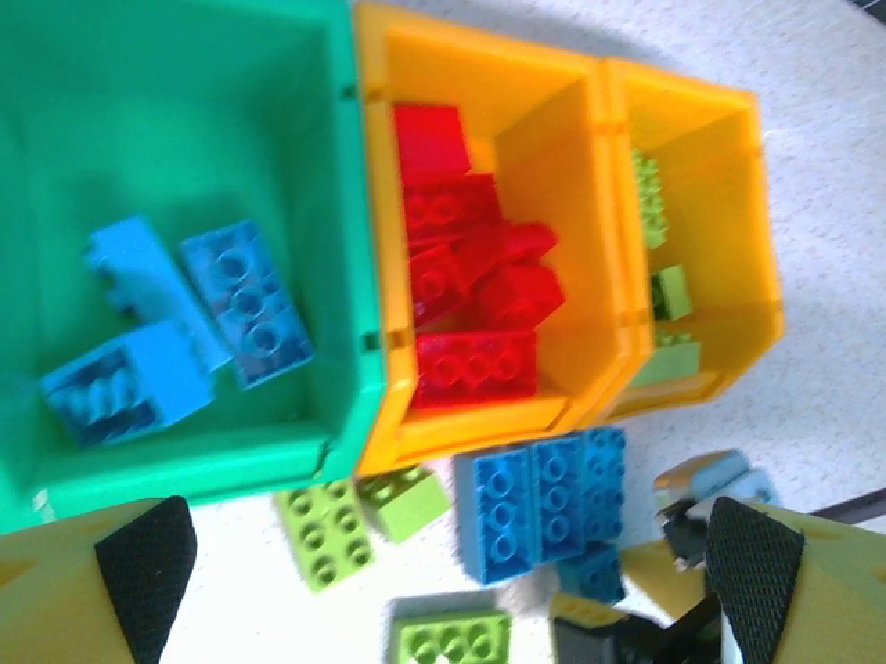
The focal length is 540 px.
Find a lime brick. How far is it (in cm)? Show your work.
Location: (324, 522)
Edges: (292, 545), (364, 520)
Size in the image = √((364 - 292)² + (545 - 520)²) = 76 px
Actual size ≈ 3.2 cm
Depth = focal length × actual size / size in the image = 540 × 3.2 / 76 = 22.7 cm
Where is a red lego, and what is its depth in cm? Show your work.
Location: (465, 367)
Edges: (473, 332), (475, 402)
Size in the image = √((475 - 473)² + (402 - 332)²) = 70 px
Actual size ≈ 3.2 cm
Depth = focal length × actual size / size in the image = 540 × 3.2 / 70 = 24.7 cm
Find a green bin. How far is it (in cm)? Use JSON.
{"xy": [198, 116], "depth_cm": 23.4}
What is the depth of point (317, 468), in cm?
21.6
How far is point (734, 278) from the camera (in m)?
0.312
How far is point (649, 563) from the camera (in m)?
0.307
